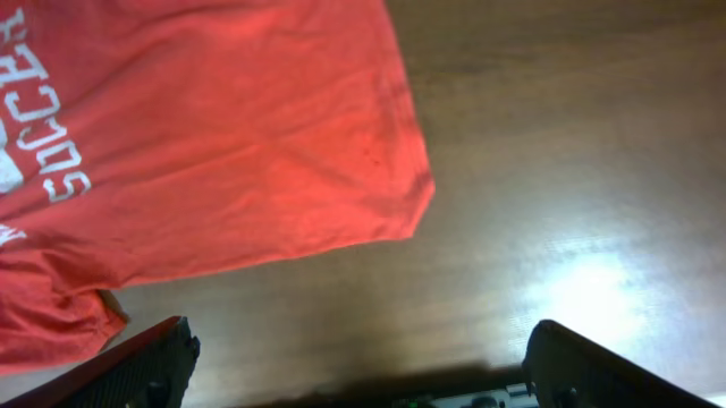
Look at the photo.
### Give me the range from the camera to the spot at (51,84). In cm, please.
Close to 38.8cm.

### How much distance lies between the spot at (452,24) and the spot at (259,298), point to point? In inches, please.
Around 13.5in, point to point.

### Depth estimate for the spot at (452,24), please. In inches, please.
The spot at (452,24) sits about 13.6in away.

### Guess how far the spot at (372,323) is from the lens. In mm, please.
I'd say 400mm.

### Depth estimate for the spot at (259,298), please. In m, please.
Approximately 0.406m.

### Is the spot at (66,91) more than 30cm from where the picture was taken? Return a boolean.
true

